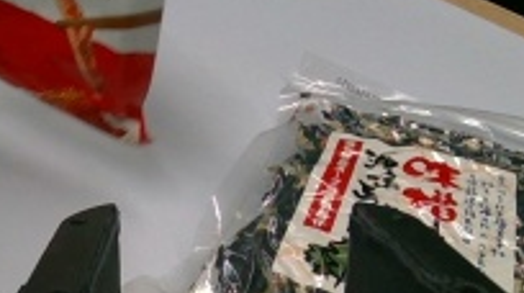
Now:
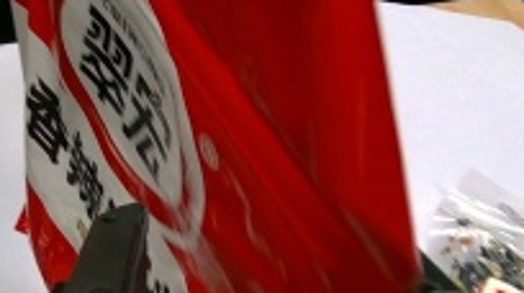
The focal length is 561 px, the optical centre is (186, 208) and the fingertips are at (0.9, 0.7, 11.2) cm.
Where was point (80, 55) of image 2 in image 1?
out of view
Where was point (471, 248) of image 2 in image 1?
[314, 113]
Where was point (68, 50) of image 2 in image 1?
out of view
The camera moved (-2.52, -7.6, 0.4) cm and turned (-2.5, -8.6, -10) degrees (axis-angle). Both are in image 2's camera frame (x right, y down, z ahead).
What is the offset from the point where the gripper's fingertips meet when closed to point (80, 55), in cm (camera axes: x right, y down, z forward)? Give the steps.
Match in image 1: out of view, so can't triangulate
Estimated depth: about 12.5 cm
Right of the camera = (x - centre x) * depth / focal length = (80 - 186) * 12.5 / 561 = -2.4 cm
Down from the camera = (y - centre y) * depth / focal length = (55 - 208) * 12.5 / 561 = -3.4 cm
Offset = (right, down, depth) - fingertips = (-2.4, -3.4, 12.5) - (0.9, 0.7, 11.2) = (-3.3, -4.1, 1.3) cm
Would closing now pinch that exact spot? no
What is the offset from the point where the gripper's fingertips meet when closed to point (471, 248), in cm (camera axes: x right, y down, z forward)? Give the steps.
Match in image 1: (314, 113)
Lens distortion: small
Without the rotation = (314, 113) rotated by (2.5, 8.6, 10) degrees = (425, 115)
Shift in y = 115 - 248 = -133 px
Pixels from centre = 115 - 208 = -93 px
Depth = (focal length * move down - pixels from centre * move ahead) / shift = (561 * (-7.6) - (-93) * 0.4) / (-133) = (-4263.6 - (-37.2)) / (-133) = -4226.4 / (-133) = 31.8 cm
Right of the camera = (x - centre x) * depth / focal length = (471 - 186) * 31.8 / 561 = 16.2 cm
Down from the camera = (y - centre y) * depth / focal length = (248 - 208) * 31.8 / 561 = 2.3 cm
Offset = (right, down, depth) - fingertips = (16.2, 2.3, 31.8) - (0.9, 0.7, 11.2) = (15.3, 1.6, 20.6) cm
Would closing now pinch that exact spot? no
